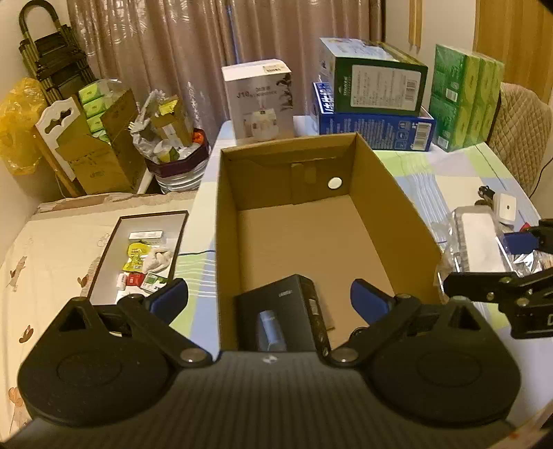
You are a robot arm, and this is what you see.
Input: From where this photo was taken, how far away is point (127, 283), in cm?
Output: ~65.8 centimetres
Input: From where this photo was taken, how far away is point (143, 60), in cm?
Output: ~123.1 centimetres
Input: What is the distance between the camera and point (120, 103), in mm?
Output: ~940 millimetres
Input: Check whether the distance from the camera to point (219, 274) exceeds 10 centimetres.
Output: yes
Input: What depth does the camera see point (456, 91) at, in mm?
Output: ~420 millimetres
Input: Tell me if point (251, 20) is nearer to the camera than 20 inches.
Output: no
